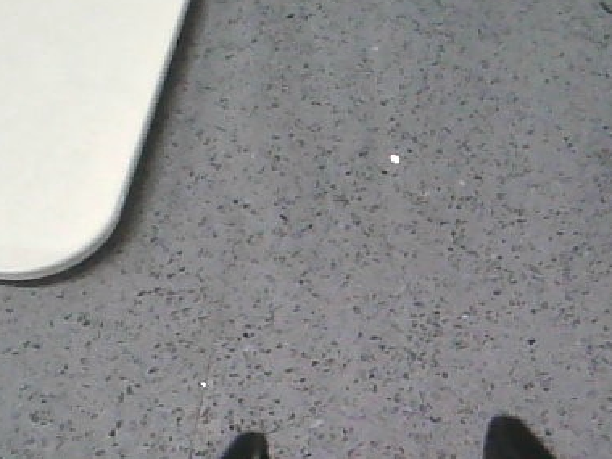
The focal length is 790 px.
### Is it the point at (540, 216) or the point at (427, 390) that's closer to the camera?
the point at (427, 390)

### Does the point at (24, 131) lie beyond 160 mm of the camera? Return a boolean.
true

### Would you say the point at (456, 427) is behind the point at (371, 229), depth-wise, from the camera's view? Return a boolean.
false

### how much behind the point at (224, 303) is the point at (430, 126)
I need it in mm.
approx. 53 mm

